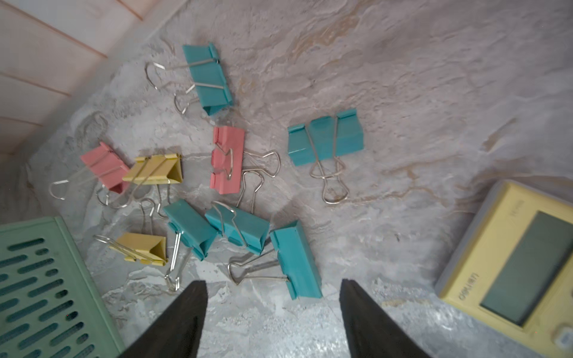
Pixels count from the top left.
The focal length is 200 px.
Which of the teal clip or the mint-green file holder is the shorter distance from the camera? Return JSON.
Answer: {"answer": "teal clip"}
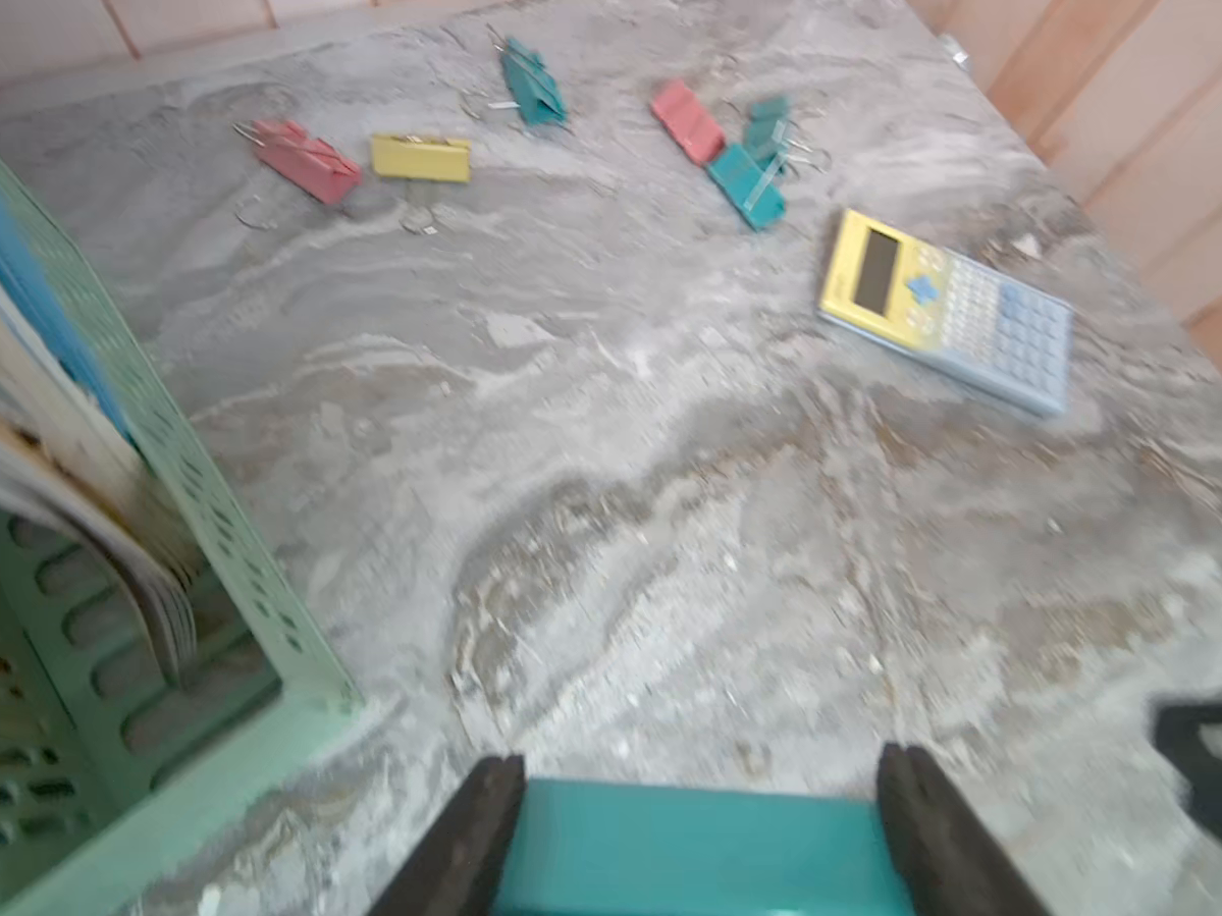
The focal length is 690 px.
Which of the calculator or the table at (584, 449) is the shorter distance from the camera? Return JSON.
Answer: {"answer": "table"}
